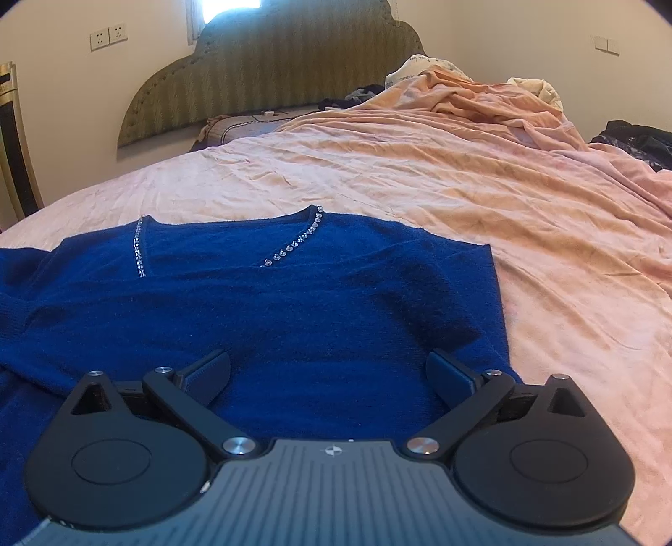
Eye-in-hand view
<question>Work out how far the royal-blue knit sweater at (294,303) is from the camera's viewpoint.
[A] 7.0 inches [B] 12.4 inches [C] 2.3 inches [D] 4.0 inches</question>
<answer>[A]</answer>
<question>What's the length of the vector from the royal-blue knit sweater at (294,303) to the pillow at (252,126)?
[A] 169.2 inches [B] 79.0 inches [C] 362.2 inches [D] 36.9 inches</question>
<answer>[D]</answer>
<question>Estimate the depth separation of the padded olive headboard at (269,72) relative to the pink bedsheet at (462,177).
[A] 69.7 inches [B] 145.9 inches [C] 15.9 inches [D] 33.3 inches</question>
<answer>[D]</answer>
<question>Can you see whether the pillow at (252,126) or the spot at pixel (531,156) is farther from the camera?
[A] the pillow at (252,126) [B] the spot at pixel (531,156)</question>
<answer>[A]</answer>
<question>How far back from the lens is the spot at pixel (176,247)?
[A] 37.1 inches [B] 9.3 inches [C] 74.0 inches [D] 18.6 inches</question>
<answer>[B]</answer>
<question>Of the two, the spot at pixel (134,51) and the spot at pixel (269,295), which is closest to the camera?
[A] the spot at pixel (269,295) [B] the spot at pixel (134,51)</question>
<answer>[A]</answer>
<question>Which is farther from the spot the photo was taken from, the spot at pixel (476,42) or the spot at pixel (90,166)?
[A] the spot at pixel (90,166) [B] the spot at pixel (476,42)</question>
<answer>[B]</answer>
